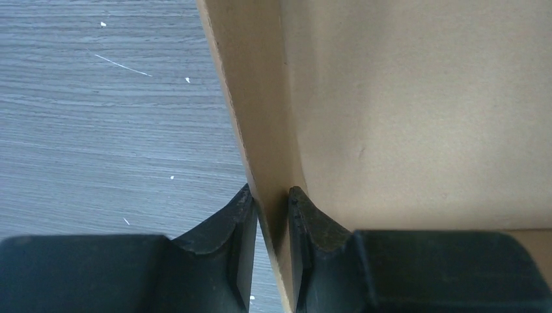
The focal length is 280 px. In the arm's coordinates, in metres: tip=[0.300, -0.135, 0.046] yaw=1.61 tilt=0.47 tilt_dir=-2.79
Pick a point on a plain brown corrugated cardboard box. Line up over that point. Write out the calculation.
Plain brown corrugated cardboard box: pixel (388, 94)
Where the gripper would land: (271, 192)
Error right in the picture ≈ 0.057 m
Error up in the picture ≈ 0.048 m
Picture right, in the arm's axes = (cos(yaw), sin(yaw)) = (cos(1.61), sin(1.61)) = (-0.039, 0.999)
Picture up, in the arm's axes = (-sin(yaw), cos(yaw)) = (-0.999, -0.039)
Move = error right × picture right + error up × picture up = 0.057 × (-0.039, 0.999) + 0.048 × (-0.999, -0.039) = (-0.050, 0.055) m
Target = tip + move = (0.300, -0.135) + (-0.050, 0.055) = (0.250, -0.080) m
Distance to move = √((-0.050)² + 0.055²) = 0.074 m
Lined up before the move (within 0.02 m)? 0.074 ≥ 0.02, so no
